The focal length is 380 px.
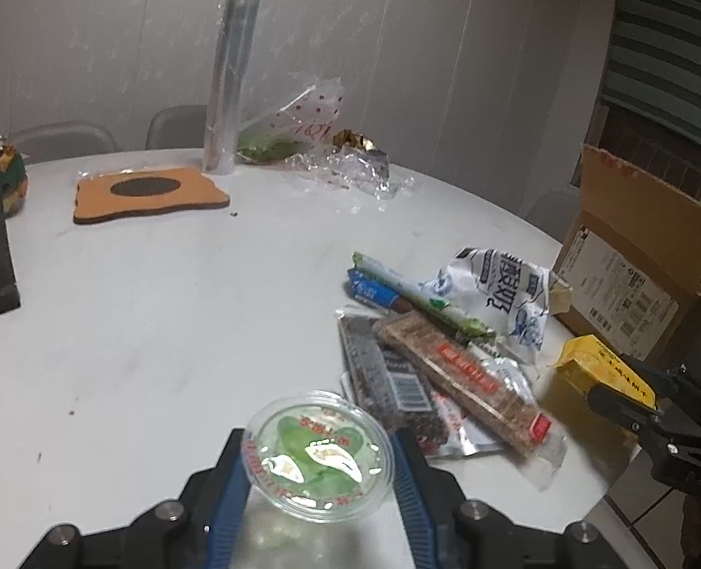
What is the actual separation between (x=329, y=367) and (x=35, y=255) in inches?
11.17

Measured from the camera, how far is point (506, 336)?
0.849ft

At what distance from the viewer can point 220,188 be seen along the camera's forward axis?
0.487 metres

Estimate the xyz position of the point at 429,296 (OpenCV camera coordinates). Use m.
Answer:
(0.056, 0.008, 0.267)

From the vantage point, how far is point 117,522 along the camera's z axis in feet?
0.347

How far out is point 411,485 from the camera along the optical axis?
85 mm

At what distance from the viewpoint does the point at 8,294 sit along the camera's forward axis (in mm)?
193

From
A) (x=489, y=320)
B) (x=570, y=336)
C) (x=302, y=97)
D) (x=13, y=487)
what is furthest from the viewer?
(x=302, y=97)

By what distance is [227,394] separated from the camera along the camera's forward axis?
18.3cm

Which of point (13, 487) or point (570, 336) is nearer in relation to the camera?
point (13, 487)

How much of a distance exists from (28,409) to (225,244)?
0.229 m

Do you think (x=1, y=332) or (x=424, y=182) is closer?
(x=1, y=332)

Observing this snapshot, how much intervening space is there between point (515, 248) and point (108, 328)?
0.534 meters

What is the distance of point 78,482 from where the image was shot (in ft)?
0.372

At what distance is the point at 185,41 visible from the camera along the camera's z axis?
89.6 cm

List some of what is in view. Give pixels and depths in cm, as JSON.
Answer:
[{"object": "table", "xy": [137, 317], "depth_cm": 21.9}, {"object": "dark pack", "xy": [386, 382], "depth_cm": 19.5}, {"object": "jelly cup", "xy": [319, 459], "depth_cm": 9.8}, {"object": "grain bar", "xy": [460, 382], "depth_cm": 20.3}, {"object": "green stick pack", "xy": [417, 298], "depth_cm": 27.2}, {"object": "white pouch", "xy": [501, 292], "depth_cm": 27.2}]

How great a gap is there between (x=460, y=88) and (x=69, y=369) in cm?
171.9

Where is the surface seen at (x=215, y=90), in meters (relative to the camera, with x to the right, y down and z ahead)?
(-0.193, -0.299, 0.494)
